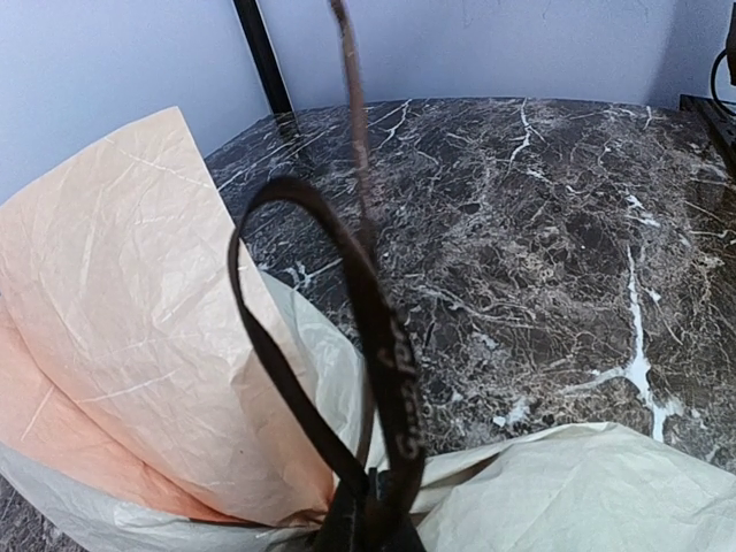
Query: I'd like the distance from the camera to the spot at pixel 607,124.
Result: 35.7 cm
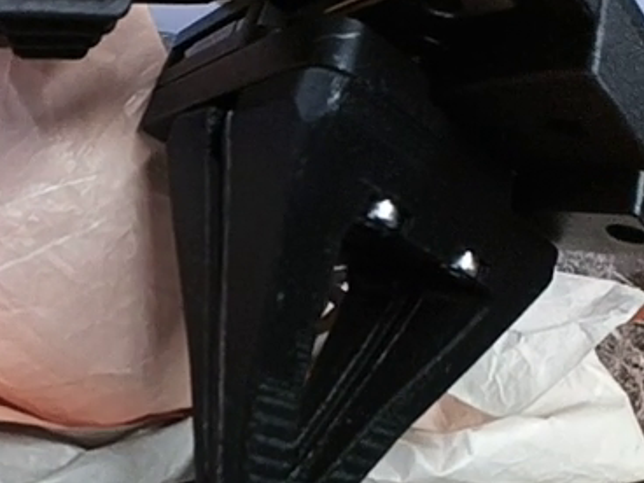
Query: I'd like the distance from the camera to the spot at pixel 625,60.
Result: 7.4 cm
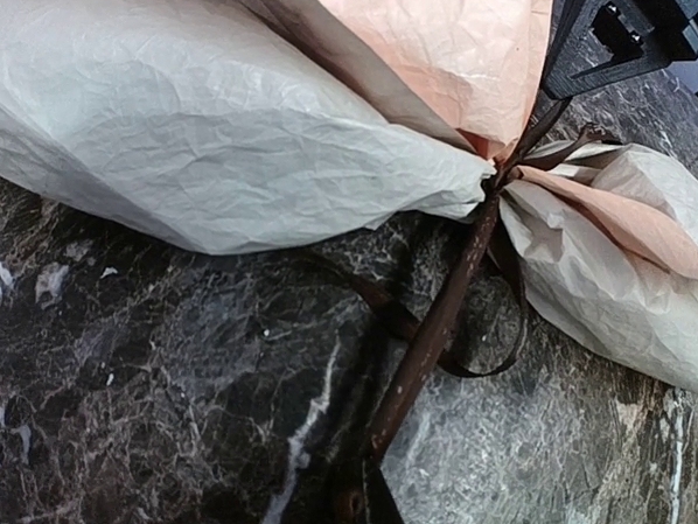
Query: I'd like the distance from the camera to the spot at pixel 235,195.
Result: 9.0 cm
